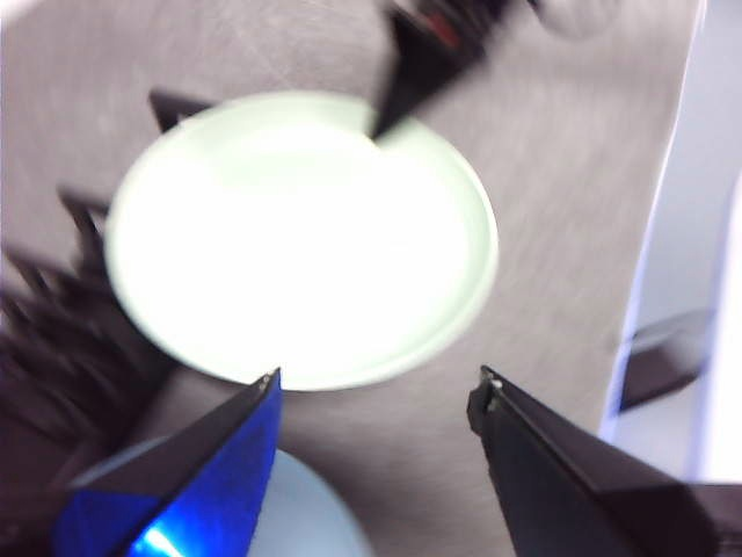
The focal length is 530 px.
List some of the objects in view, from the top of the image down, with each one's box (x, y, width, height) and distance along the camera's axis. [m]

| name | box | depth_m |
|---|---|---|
| white plate | [106, 93, 391, 297] | 0.310 |
| white plate | [248, 450, 125, 107] | 0.289 |

